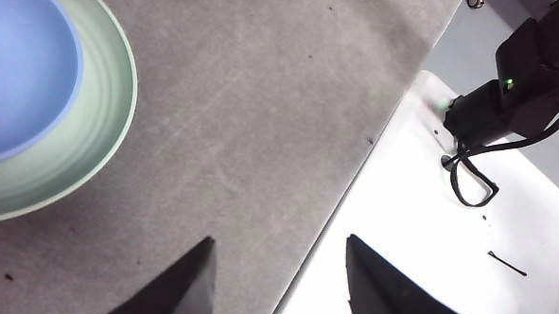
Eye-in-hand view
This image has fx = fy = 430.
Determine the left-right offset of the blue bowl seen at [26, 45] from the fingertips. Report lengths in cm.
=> About 17.6 centimetres left.
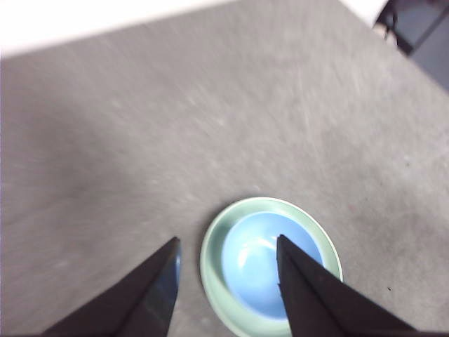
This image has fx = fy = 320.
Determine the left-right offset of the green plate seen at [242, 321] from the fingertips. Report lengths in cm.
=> About 1.5 centimetres right.
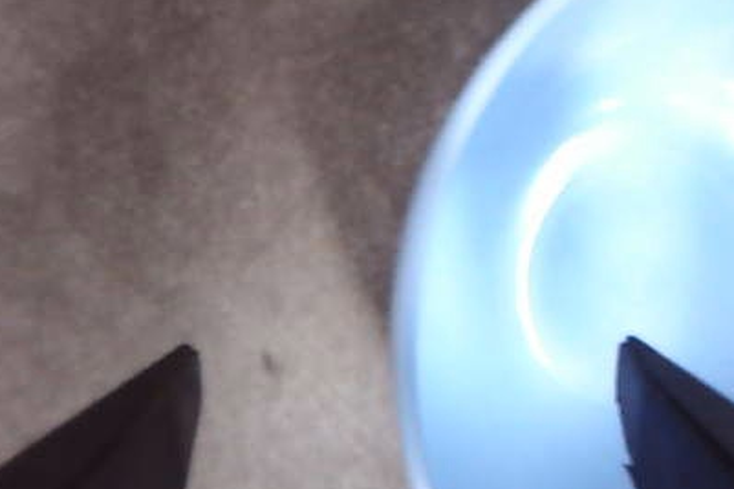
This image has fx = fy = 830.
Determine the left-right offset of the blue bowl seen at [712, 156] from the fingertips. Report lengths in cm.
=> About 6.3 centimetres right.
